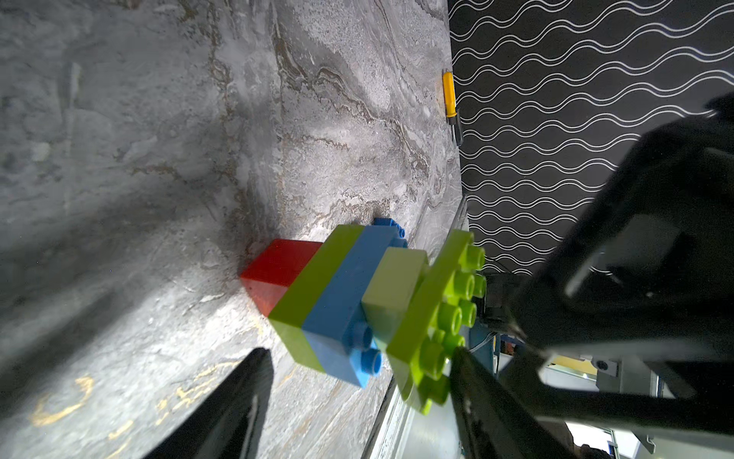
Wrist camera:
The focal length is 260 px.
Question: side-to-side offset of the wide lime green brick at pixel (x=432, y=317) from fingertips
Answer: Right: 2.3 cm

